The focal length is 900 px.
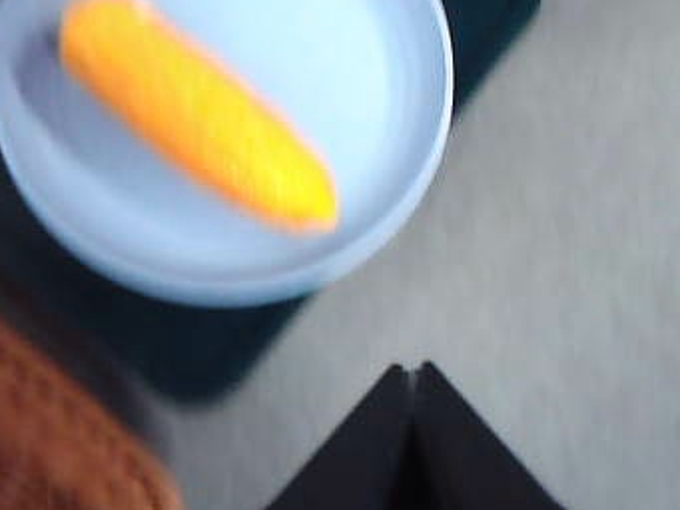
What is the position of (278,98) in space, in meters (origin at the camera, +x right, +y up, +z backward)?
(-0.030, 0.075, -0.433)

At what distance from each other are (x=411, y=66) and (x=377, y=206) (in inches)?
2.83

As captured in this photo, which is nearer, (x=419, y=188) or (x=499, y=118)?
(x=419, y=188)

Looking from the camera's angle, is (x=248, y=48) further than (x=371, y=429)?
Yes

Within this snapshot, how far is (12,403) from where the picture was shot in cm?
36.4

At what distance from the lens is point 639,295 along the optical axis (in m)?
0.431

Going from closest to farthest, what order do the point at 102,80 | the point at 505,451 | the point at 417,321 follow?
1. the point at 505,451
2. the point at 102,80
3. the point at 417,321

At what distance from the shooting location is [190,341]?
0.412 meters

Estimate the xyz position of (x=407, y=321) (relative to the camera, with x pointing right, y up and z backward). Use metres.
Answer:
(0.031, -0.031, -0.421)

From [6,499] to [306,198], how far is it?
17.1 centimetres

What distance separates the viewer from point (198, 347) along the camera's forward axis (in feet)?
1.350

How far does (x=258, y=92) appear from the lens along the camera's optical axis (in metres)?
0.433

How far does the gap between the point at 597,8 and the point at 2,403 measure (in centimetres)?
33.1

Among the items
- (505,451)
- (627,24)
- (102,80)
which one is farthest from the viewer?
(627,24)

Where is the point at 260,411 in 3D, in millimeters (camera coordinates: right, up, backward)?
(-35, -68, -412)

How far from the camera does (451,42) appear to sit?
44.3cm

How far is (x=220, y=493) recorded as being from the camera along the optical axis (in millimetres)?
407

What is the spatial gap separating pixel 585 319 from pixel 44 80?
0.275m

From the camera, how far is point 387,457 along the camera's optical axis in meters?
0.097

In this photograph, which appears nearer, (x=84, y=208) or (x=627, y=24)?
(x=84, y=208)

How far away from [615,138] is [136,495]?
0.273 meters

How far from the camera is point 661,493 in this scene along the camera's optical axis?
418 millimetres

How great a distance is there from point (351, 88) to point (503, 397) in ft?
0.534
